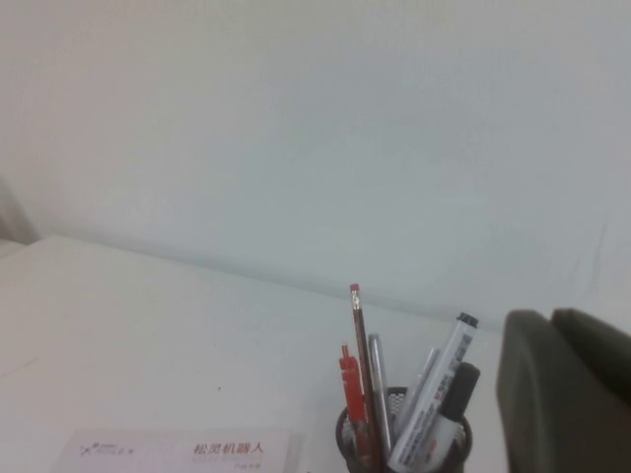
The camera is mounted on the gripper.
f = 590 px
[INFO] pale wall position in the image: <295, 118>
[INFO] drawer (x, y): not in this picture
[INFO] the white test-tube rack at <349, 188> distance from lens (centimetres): no white test-tube rack in this image
[INFO] distant one of the spot at <283, 182>, the holder: spot at <283, 182>
[INFO] pixel of the pen: <435, 400>
